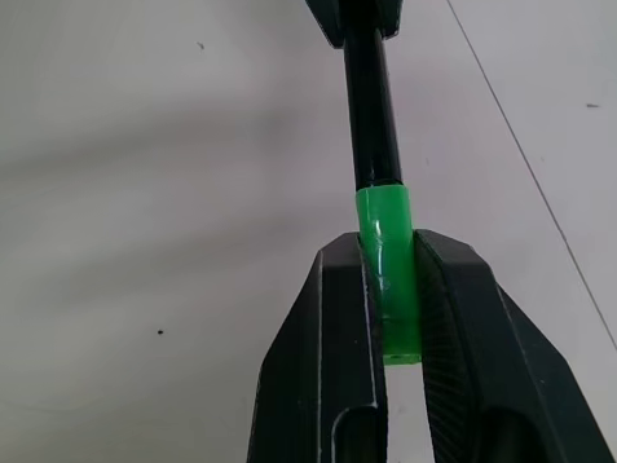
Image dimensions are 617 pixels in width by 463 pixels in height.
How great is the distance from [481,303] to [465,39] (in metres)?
0.27

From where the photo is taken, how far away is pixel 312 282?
0.255 ft

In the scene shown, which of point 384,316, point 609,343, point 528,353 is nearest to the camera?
point 528,353

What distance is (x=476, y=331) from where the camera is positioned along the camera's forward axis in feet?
0.22

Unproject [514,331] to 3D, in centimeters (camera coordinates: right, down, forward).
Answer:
(2.7, 1.3, 6.7)

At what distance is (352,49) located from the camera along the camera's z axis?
0.11m

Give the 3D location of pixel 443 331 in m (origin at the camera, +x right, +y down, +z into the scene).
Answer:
(0.019, 0.014, 0.072)

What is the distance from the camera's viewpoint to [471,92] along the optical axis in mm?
289

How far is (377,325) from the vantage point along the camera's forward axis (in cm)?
7.1

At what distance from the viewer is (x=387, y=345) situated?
8.9 centimetres

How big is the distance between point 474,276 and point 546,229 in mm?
238

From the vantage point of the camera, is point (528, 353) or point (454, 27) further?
point (454, 27)

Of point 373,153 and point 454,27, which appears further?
point 454,27

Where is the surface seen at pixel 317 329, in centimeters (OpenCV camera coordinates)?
(0.1, 1.3, 6.9)

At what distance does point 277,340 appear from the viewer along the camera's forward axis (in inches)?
2.77

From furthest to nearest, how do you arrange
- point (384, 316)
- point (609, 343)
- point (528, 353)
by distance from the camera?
1. point (609, 343)
2. point (384, 316)
3. point (528, 353)

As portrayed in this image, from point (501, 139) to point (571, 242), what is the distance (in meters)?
0.07

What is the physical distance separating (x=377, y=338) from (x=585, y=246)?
0.898 ft

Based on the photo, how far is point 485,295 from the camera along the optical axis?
7.1 cm

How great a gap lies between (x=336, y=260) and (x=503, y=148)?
23.8 cm

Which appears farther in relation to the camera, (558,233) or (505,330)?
(558,233)

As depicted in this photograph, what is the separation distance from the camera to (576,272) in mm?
286
